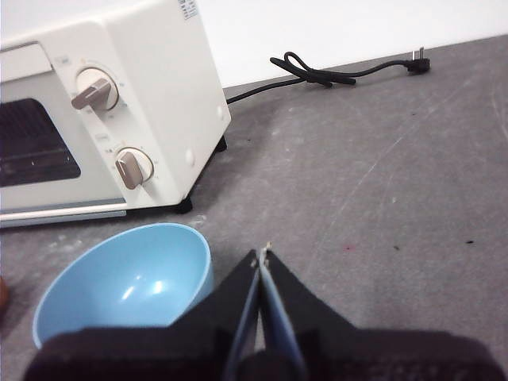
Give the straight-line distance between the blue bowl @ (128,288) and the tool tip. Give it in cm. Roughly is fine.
Roughly 20 cm.

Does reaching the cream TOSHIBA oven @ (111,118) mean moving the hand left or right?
Left.

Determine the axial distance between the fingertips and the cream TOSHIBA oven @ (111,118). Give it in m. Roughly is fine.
Roughly 0.20 m.

